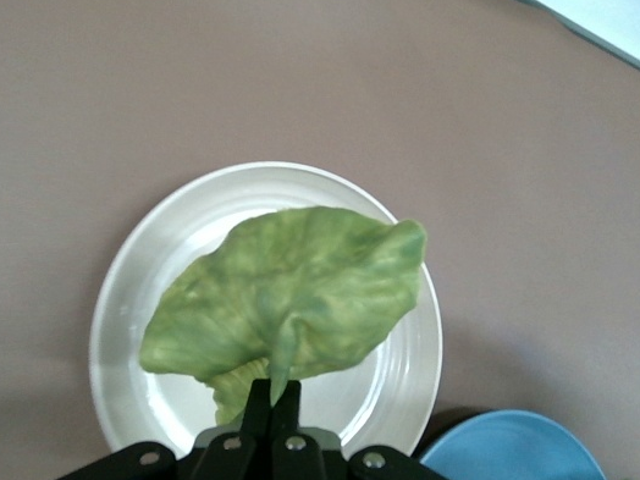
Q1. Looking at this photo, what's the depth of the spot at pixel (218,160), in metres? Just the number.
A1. 0.275

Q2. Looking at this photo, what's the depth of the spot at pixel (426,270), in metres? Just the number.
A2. 0.310

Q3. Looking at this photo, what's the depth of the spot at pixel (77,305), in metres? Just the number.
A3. 0.234

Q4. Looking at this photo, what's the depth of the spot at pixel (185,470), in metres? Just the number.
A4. 0.109

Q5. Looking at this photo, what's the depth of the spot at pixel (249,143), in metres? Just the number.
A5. 0.284

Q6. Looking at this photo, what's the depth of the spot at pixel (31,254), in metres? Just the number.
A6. 0.230

